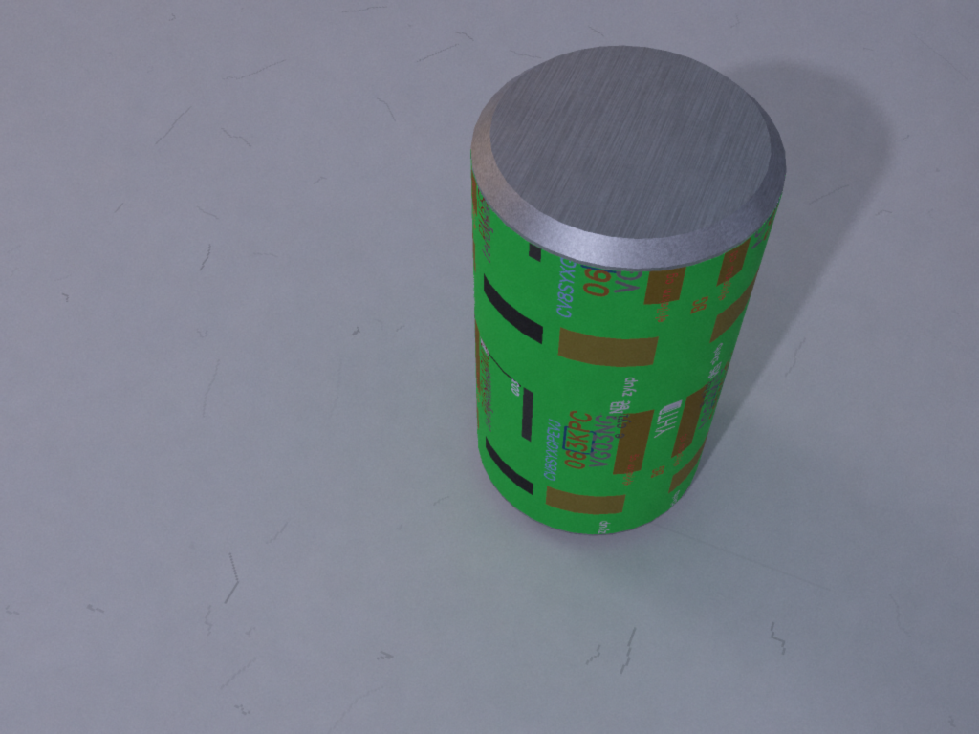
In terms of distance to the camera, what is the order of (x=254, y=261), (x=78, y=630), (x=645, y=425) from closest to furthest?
(x=645, y=425)
(x=78, y=630)
(x=254, y=261)

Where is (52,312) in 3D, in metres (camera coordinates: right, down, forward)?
(-0.144, -0.018, 0.351)

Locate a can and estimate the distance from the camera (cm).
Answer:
[612,276], 20.8 cm

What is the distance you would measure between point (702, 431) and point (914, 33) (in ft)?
0.808

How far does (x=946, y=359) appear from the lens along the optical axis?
0.338 metres

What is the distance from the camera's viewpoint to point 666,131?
0.222 metres

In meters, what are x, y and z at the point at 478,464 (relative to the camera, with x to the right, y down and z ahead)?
(-0.003, 0.029, 0.317)

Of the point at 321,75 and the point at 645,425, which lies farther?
the point at 321,75

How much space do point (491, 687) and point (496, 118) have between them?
0.146 meters

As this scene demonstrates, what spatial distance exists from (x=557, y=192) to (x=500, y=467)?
103mm

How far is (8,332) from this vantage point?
1.135 feet

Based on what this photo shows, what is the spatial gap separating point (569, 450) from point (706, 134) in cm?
8.5

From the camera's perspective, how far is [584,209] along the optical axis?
8.23 inches

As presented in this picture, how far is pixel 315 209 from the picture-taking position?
1.237 feet

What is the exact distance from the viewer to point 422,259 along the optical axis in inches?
14.30

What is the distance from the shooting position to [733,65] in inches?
16.59

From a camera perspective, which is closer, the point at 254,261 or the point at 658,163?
the point at 658,163

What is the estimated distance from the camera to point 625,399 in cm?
24.3
